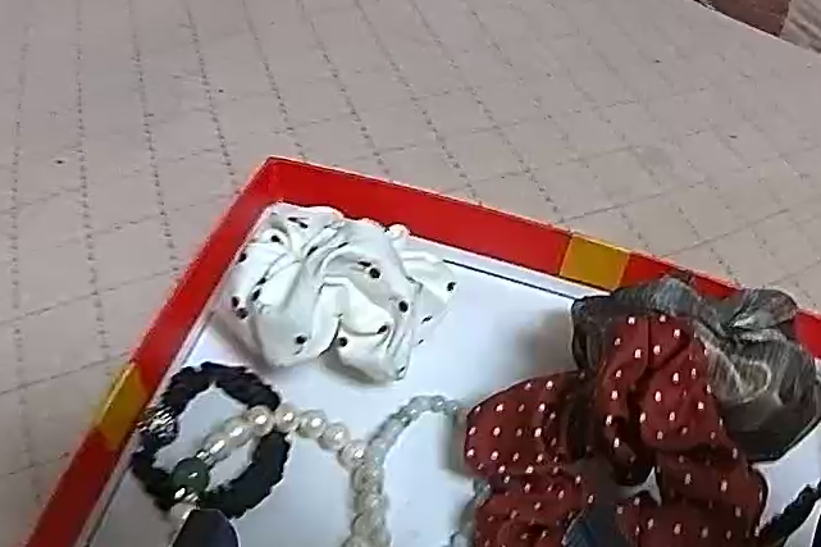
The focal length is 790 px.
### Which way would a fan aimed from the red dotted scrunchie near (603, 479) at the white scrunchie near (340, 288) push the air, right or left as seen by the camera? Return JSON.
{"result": "left"}

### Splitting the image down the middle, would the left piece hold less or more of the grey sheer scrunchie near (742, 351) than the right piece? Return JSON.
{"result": "less"}

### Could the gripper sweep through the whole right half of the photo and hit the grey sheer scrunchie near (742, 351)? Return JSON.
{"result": "yes"}

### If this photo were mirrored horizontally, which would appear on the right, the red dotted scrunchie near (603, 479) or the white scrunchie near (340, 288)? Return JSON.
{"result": "the white scrunchie"}

